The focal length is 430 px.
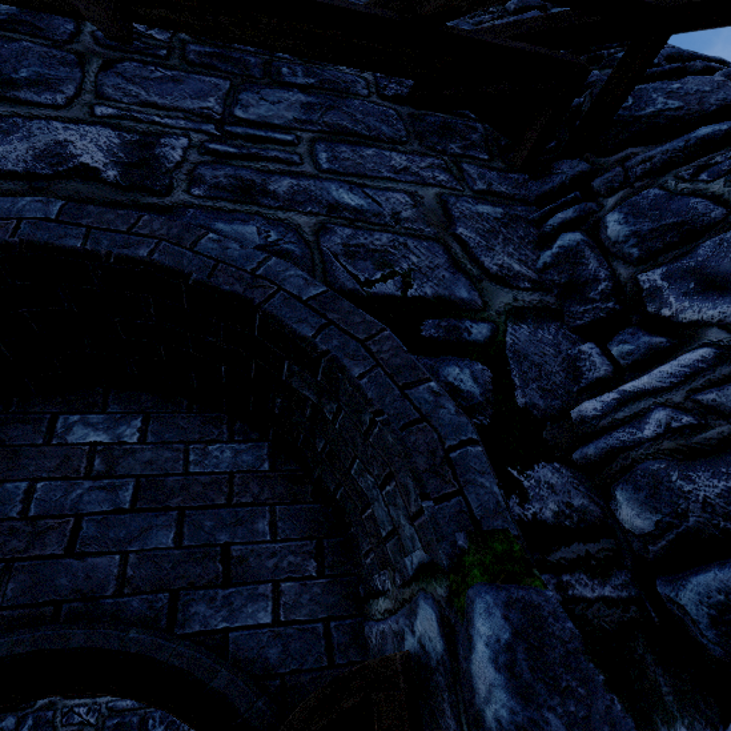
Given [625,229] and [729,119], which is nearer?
[625,229]

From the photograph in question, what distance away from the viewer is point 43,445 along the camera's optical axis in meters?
2.17

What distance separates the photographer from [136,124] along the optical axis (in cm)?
227

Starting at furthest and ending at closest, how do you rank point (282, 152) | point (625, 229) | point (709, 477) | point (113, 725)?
point (113, 725) > point (282, 152) > point (625, 229) > point (709, 477)

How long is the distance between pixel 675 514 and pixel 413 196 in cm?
199

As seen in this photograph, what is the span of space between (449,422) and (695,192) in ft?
6.06

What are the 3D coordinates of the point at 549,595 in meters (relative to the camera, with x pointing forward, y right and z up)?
(1.30, 0.54, -0.68)

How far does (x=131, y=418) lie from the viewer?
93.5 inches

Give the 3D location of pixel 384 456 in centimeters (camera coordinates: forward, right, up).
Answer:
(164, 7, -34)

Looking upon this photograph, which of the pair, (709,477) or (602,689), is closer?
(602,689)

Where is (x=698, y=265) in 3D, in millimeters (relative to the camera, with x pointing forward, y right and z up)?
(1946, 1462, 443)

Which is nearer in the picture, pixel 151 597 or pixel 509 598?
pixel 509 598

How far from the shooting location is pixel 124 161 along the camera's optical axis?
6.80ft

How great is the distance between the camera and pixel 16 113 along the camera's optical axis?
2069 millimetres

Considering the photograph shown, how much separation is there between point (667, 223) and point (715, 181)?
0.96 feet

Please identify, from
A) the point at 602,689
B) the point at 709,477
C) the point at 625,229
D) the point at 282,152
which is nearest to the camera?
the point at 602,689

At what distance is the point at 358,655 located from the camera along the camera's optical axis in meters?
2.05

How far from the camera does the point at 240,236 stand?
1.99 m

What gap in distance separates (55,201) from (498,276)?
2.11m

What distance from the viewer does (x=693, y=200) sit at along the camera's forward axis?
2.16 metres

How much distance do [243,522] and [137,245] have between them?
4.77 ft

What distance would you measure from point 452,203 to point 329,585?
7.44 ft

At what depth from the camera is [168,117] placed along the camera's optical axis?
7.80ft
